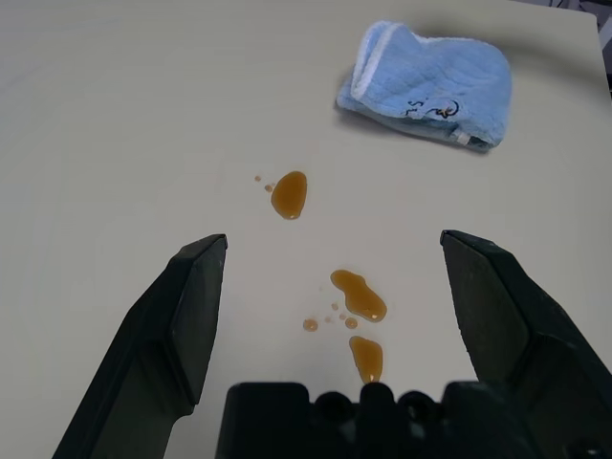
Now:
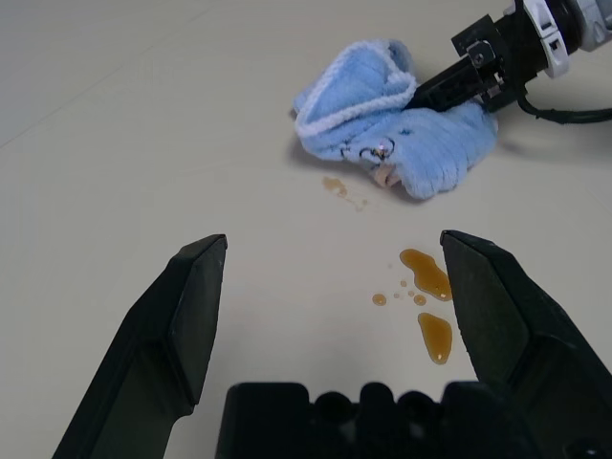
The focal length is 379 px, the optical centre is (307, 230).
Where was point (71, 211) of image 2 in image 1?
out of view
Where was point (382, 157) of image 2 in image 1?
moved
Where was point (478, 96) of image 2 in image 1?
moved
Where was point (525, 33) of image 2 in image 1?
moved
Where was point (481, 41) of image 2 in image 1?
moved
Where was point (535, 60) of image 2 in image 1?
moved
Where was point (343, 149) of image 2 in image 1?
moved
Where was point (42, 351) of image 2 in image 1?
out of view
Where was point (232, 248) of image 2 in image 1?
hidden
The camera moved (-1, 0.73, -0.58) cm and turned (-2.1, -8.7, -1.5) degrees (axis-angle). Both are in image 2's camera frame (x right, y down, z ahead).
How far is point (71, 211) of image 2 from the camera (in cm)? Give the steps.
Same point in image 1: out of view, so can't triangulate
Depth ≈ 31.2 cm
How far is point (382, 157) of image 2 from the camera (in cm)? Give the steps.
Same point in image 1: it moved, so can't triangulate
Depth ≈ 30.0 cm
